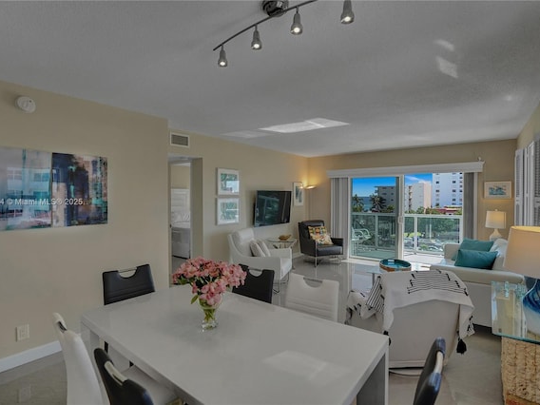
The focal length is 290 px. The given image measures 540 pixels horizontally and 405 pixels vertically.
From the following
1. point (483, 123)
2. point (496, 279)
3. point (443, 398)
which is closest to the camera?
point (443, 398)

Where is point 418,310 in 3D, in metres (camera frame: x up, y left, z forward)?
(-0.89, -1.22, 2.43)

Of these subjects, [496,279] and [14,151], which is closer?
[14,151]

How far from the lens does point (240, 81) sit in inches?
103

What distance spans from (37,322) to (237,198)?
11.1 feet

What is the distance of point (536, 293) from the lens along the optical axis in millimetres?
1885

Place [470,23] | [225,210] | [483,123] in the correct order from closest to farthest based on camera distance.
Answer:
[470,23] < [483,123] < [225,210]

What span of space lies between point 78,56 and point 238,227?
384 cm

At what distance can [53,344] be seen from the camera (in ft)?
9.36

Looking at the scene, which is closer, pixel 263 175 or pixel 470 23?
pixel 470 23

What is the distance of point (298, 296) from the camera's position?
7.25 feet

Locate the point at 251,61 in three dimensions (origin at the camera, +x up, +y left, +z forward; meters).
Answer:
(1.08, 0.14, 2.25)

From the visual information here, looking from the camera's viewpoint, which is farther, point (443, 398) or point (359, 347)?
point (443, 398)

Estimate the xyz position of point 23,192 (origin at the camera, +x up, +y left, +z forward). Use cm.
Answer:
(9, 225, 263)

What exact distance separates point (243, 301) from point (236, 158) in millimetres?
3753

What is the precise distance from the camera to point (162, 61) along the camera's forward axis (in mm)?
2238

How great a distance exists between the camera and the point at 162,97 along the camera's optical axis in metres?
3.03

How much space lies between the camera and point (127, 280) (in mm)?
2385

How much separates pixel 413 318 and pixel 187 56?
274 cm

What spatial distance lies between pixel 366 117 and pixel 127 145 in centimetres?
297

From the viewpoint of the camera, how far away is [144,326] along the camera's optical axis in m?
1.67

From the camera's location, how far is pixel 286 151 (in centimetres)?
668

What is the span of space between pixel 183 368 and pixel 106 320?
796 millimetres
